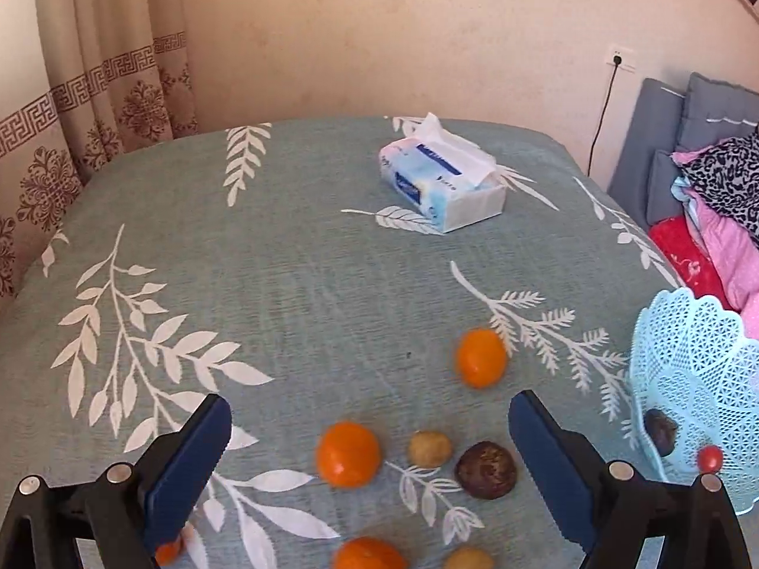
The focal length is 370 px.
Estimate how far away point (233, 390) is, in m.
0.247
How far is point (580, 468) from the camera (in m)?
0.068
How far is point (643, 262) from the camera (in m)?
0.352
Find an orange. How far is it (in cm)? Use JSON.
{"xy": [368, 566], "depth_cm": 14.8}
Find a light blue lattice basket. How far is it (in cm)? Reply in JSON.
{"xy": [677, 382], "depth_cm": 24.7}
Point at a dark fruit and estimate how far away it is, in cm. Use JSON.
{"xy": [486, 473], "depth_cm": 19.6}
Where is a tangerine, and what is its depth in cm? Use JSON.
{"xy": [480, 356], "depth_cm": 24.4}
